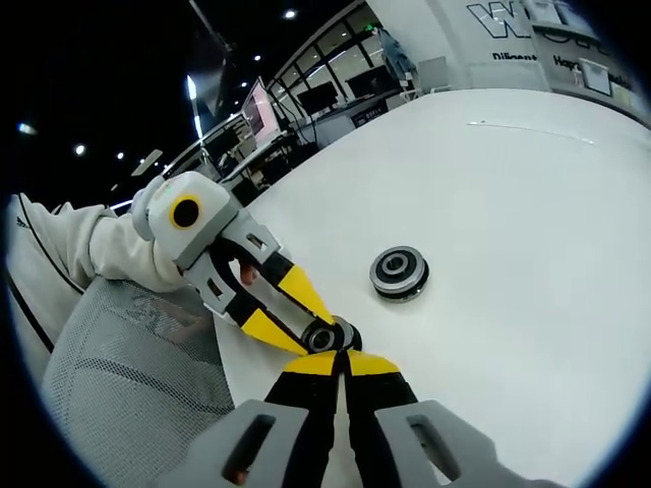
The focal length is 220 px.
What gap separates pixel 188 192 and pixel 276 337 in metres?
0.12

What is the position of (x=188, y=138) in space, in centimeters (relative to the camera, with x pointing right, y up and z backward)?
(-330.1, 252.4, -356.5)

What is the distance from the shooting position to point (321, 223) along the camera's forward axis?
29.2 centimetres

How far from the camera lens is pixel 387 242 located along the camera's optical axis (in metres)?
0.20

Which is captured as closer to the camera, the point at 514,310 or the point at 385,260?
the point at 514,310

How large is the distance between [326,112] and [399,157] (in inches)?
100.10

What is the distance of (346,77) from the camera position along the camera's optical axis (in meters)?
3.02

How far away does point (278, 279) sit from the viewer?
14.7 cm

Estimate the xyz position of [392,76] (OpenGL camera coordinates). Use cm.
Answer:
(65.1, 197.0, -179.5)

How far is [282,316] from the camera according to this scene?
0.20m

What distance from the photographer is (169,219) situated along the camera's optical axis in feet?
0.39

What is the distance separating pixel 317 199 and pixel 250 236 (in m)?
0.21

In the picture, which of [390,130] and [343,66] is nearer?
[390,130]

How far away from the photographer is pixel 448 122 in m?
0.38

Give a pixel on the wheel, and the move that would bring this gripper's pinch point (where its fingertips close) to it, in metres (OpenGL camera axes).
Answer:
(329, 337), offset (-0.008, 0.005, -0.009)

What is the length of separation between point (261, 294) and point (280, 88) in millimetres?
5170

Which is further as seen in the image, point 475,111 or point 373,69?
point 373,69

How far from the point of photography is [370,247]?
0.21 m
